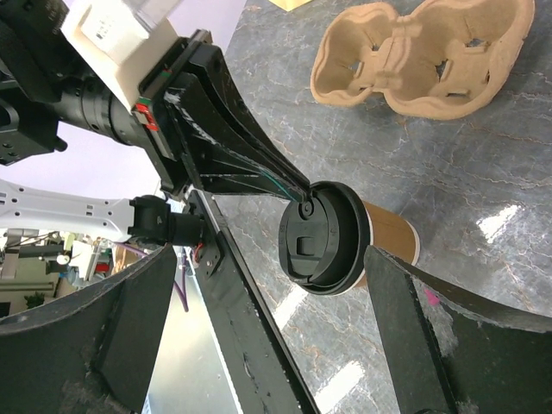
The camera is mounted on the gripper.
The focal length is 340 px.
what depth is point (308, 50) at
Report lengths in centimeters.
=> 47.6
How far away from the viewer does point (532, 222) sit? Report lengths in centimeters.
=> 24.3
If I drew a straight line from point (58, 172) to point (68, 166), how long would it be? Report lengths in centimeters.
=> 2.9
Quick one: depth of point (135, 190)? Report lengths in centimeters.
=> 90.4
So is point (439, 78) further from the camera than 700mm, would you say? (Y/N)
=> N
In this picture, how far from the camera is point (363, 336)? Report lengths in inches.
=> 13.5
